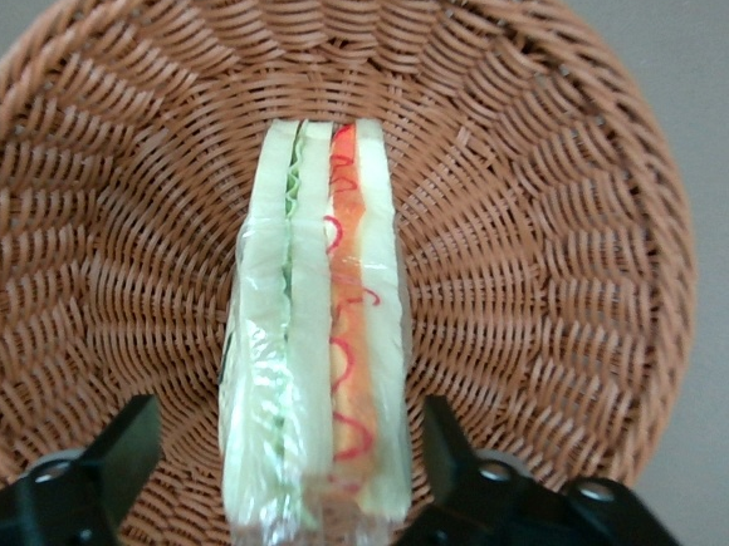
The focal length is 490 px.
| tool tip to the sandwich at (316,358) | 1.4 in |
